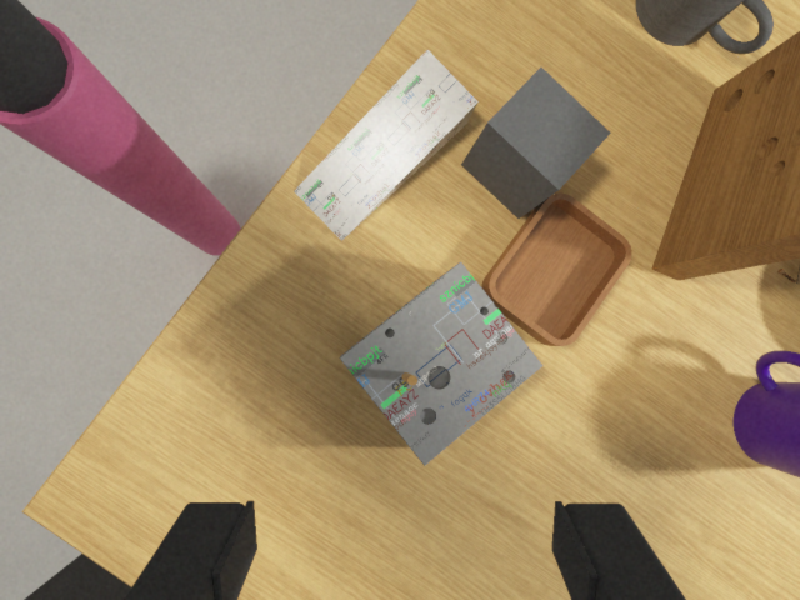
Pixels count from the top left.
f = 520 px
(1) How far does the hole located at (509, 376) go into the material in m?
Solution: approximately 0.007 m
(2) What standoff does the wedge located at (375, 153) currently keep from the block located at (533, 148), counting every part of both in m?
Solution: approximately 0.021 m
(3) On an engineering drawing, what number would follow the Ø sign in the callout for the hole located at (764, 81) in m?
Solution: approximately 0.020 m
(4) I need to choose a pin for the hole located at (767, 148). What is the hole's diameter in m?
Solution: approximately 0.017 m
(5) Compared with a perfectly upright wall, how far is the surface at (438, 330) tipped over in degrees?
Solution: approximately 90 degrees
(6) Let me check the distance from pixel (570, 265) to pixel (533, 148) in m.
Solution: approximately 0.127 m
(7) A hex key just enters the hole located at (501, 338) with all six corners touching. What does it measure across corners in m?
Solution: approximately 0.009 m
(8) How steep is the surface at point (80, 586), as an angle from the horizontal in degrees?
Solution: approximately 90 degrees
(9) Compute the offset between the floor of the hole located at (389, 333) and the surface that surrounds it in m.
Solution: approximately 0.008 m
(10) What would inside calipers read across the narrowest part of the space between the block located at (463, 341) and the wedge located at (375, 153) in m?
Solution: approximately 0.076 m
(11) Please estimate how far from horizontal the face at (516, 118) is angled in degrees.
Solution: approximately 0 degrees
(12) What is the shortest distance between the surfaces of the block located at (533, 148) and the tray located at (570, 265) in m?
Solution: approximately 0.004 m
